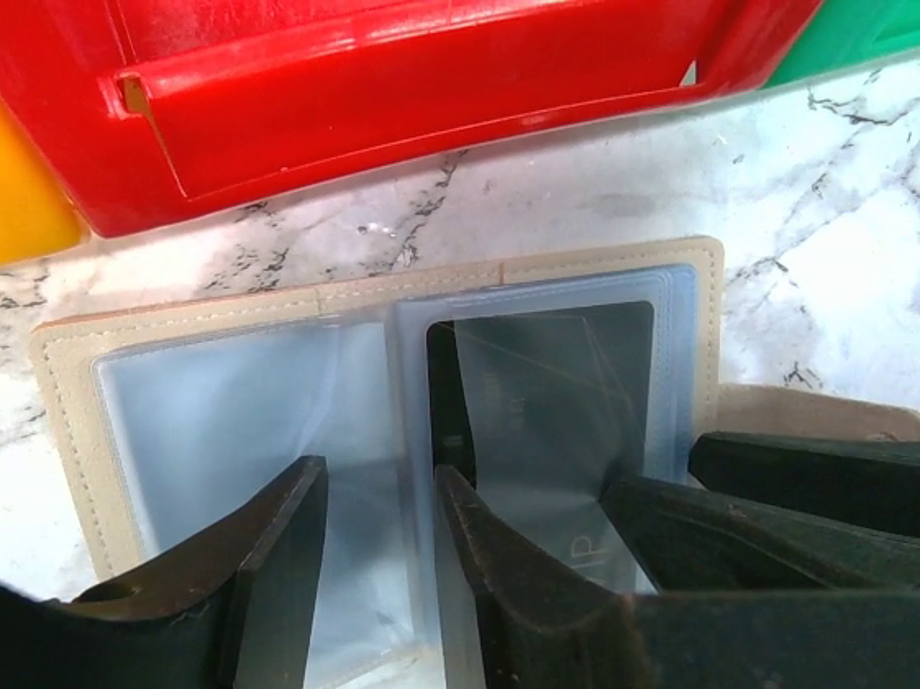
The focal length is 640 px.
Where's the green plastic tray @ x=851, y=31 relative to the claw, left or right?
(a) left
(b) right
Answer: (b)
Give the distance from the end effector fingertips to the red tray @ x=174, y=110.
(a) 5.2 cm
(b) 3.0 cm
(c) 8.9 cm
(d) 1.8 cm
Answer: (c)
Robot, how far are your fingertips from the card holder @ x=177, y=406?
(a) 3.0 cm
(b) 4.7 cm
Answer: (b)
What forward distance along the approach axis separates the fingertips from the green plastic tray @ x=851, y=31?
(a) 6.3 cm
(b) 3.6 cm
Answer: (b)
